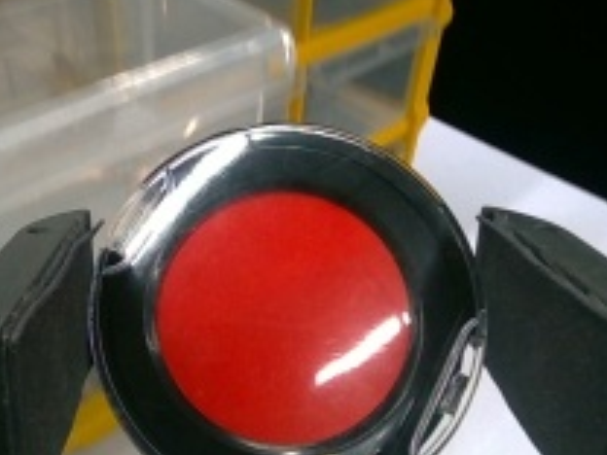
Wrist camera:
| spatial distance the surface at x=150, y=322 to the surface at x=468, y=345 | 42 mm |
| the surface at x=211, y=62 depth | 173 mm |
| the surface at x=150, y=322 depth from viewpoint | 81 mm |
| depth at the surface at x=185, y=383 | 80 mm |
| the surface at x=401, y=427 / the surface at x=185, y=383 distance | 28 mm |
